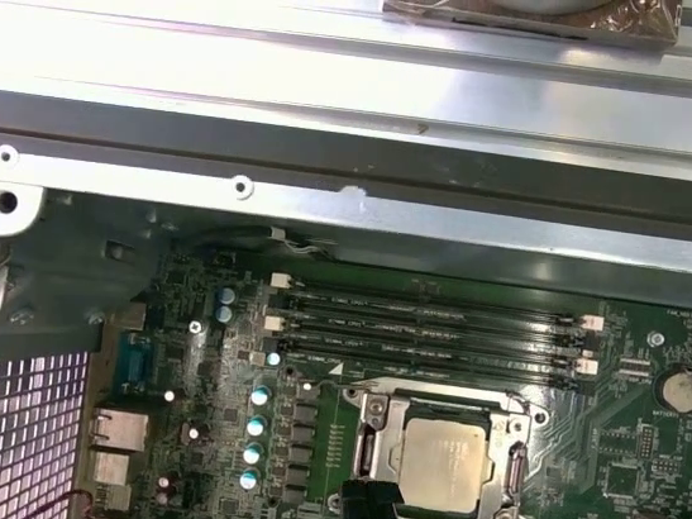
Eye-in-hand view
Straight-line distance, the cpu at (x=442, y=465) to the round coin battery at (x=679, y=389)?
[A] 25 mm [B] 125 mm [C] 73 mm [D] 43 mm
[B] 125 mm
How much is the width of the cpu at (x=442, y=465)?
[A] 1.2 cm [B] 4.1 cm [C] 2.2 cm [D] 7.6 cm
[B] 4.1 cm
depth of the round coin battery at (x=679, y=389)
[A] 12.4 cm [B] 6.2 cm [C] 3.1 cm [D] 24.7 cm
[D] 24.7 cm
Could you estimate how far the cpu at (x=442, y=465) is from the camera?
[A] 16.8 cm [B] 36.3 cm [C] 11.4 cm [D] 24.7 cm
[D] 24.7 cm
